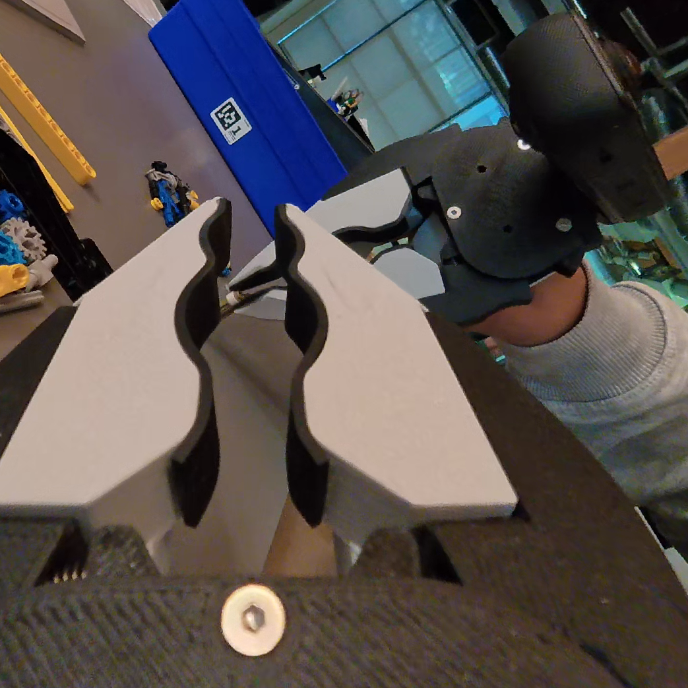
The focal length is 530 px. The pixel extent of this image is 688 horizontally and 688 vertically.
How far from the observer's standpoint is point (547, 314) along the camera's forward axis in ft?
0.957

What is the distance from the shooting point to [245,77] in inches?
19.53

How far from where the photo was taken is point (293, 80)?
21.35 inches

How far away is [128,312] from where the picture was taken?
89mm

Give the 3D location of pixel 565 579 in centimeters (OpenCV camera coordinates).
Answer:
(2.2, 2.4, 6.7)

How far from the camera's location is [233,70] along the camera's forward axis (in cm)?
49.5

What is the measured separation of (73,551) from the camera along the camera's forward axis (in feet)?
0.201

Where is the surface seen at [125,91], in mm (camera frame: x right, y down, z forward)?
(-165, -188, 349)

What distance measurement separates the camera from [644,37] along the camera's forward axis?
3747 millimetres

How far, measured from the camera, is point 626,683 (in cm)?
6.0

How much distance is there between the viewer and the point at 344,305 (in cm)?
9.8

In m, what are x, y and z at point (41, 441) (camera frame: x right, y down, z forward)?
(-0.041, 0.013, 0.069)
